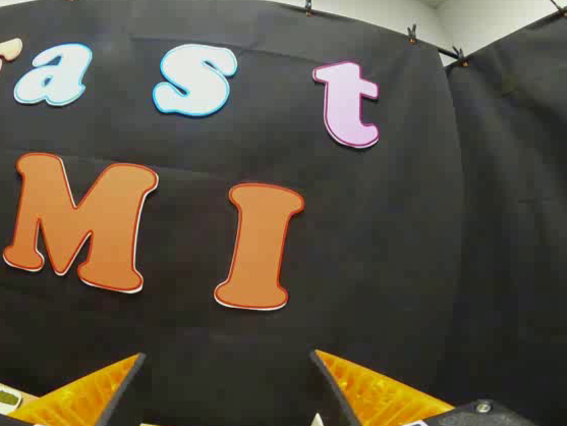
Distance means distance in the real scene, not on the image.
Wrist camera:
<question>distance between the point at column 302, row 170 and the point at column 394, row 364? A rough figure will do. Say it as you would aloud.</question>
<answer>sixty centimetres</answer>
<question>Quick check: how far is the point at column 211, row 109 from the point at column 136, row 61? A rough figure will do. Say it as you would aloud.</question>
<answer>twenty-five centimetres</answer>
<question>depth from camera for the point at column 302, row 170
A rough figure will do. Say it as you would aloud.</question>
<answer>seventy-three centimetres</answer>
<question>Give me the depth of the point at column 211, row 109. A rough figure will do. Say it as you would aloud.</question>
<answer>seventy centimetres</answer>
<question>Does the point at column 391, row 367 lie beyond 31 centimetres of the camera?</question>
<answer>yes</answer>
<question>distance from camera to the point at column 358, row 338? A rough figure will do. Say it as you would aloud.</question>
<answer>seventy-two centimetres</answer>
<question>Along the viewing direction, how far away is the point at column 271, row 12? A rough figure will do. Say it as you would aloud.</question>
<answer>seventy-eight centimetres</answer>
